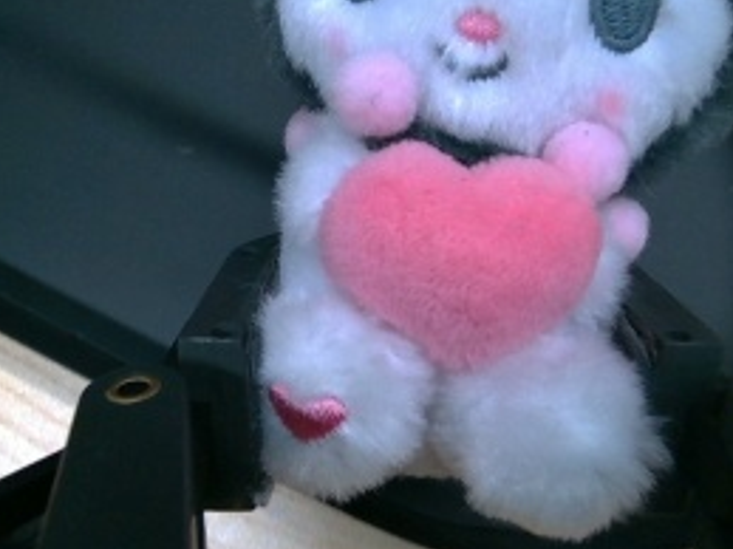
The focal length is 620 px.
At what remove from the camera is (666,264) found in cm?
15.8

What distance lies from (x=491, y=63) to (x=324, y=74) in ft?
0.064

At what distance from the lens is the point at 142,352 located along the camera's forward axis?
15.9 centimetres

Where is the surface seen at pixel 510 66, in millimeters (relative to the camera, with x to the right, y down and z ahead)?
(16, -23, 69)

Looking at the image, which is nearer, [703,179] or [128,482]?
[128,482]

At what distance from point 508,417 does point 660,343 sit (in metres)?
0.022

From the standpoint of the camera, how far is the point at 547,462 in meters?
0.066

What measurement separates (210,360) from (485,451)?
1.32 inches

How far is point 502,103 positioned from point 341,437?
0.042 meters

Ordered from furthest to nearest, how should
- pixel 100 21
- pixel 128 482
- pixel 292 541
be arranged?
pixel 100 21 → pixel 292 541 → pixel 128 482

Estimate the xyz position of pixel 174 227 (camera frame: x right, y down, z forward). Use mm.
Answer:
(-51, -12, 164)

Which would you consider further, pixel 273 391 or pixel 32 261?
pixel 32 261

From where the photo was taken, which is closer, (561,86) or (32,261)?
(561,86)

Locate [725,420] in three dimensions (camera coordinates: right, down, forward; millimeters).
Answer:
(41, 17, 69)

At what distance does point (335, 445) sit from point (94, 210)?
0.124m

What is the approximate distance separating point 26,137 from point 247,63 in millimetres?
64

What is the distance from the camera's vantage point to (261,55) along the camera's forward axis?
172 mm

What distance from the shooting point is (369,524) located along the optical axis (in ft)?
0.489

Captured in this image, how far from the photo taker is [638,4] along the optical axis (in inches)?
2.59

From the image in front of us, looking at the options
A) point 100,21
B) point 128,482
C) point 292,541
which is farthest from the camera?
point 100,21

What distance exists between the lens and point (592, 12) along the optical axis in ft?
0.217

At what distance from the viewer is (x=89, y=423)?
0.065 metres

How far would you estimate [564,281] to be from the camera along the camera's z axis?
0.066m
